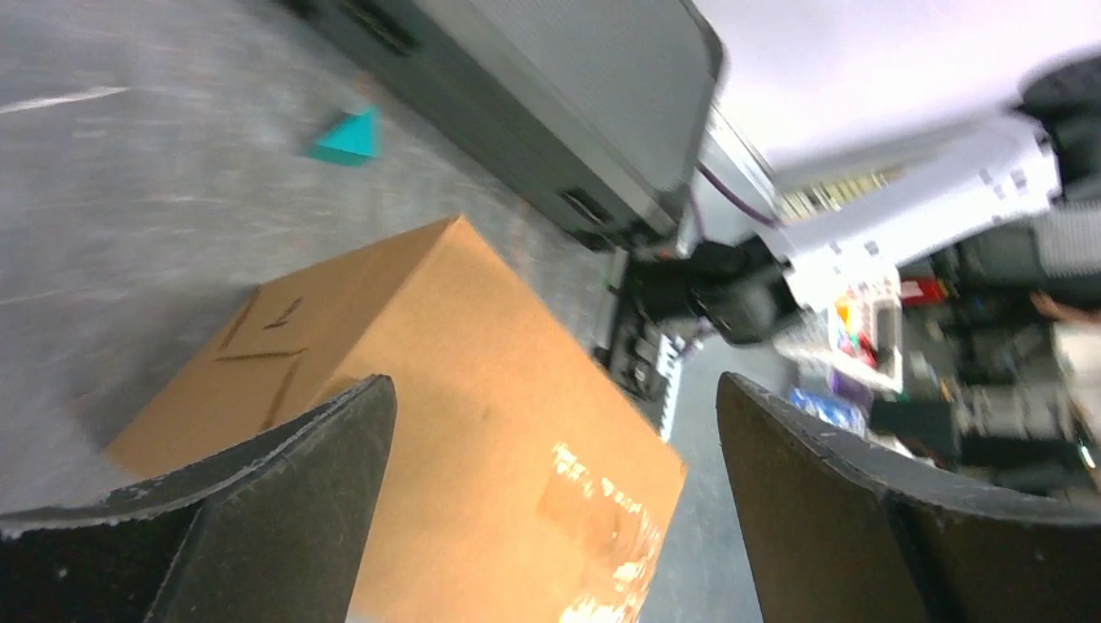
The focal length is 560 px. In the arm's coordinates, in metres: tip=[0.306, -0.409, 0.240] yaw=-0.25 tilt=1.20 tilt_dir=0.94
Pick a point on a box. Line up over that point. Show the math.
Box: pixel (532, 483)
Going straight down, the gripper lands at: (476, 386)
Gap right in the image ≈ 0.024 m
Gap up in the image ≈ -0.032 m
Image right, in the arm's axes = (cos(yaw), sin(yaw)) = (cos(-0.25), sin(-0.25)) = (0.969, -0.247)
Image up, in the arm's axes = (-sin(yaw), cos(yaw)) = (0.247, 0.969)
Move = gap right × image right + gap up × image up = 0.024 × (0.969, -0.247) + (-0.032) × (0.247, 0.969) = (0.015, -0.037) m
Goal = tip + move = (0.306, -0.409) + (0.015, -0.037) = (0.321, -0.446) m
Distance to move = √(0.015² + (-0.037)²) = 0.040 m
Lined up to begin with (within 0.02 m)? 0.040 ≥ 0.02, so no
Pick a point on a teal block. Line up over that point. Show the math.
Teal block: pixel (346, 148)
Going straight down, the gripper lands at: (476, 386)
Gap right in the image ≈ 0.021 m (measured in the arm's xy plane; from this camera angle, the point appears left of the landing spot)
Gap up in the image ≈ 0.144 m
Image right, in the arm's axes = (cos(yaw), sin(yaw)) = (cos(-0.25), sin(-0.25)) = (0.969, -0.247)
Image up, in the arm's axes = (-sin(yaw), cos(yaw)) = (0.247, 0.969)
Move = gap right × image right + gap up × image up = 0.021 × (0.969, -0.247) + 0.144 × (0.247, 0.969) = (0.056, 0.134) m
Goal = tip + move = (0.306, -0.409) + (0.056, 0.134) = (0.362, -0.275) m
Distance to move = √(0.056² + 0.134²) = 0.145 m
Lined up to begin with (within 0.02 m)? 0.145 ≥ 0.02, so no
